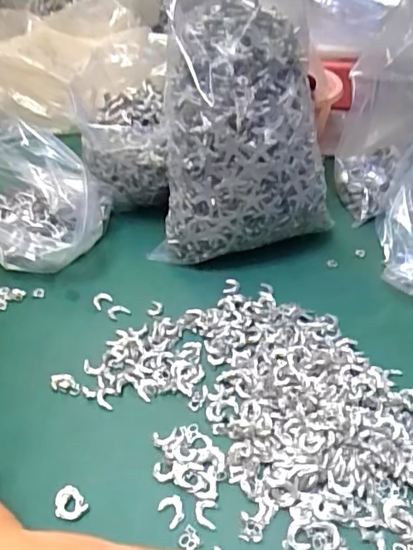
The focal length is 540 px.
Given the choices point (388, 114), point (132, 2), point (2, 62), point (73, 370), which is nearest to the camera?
point (73, 370)

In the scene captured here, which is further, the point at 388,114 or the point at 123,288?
the point at 388,114

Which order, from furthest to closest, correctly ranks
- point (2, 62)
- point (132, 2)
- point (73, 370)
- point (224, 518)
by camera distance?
point (132, 2), point (2, 62), point (73, 370), point (224, 518)

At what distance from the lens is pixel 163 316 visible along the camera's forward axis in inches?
18.98

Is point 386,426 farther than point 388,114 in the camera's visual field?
No

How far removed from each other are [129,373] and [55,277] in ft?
0.497

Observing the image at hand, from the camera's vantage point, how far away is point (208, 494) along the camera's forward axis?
0.348 metres

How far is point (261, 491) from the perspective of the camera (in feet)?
1.140

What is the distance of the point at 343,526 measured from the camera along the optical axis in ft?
1.079

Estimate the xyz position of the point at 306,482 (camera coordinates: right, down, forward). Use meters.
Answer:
(0.064, 0.134, 0.341)

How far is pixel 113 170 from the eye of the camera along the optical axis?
0.569m

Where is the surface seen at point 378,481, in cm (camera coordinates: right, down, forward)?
(11.4, 13.7, 34.9)

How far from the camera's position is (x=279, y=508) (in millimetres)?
340

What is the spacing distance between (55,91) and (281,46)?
16.02 inches

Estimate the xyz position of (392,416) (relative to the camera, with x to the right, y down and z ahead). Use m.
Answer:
(0.136, 0.104, 0.388)

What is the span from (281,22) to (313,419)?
326 millimetres

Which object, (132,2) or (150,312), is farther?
(132,2)

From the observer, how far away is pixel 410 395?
0.410 m

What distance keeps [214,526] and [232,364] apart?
0.135 meters

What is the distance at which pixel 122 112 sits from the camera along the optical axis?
561mm

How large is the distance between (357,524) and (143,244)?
0.347 m

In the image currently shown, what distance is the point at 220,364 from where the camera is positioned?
439mm

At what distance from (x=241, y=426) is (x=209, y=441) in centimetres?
2.6
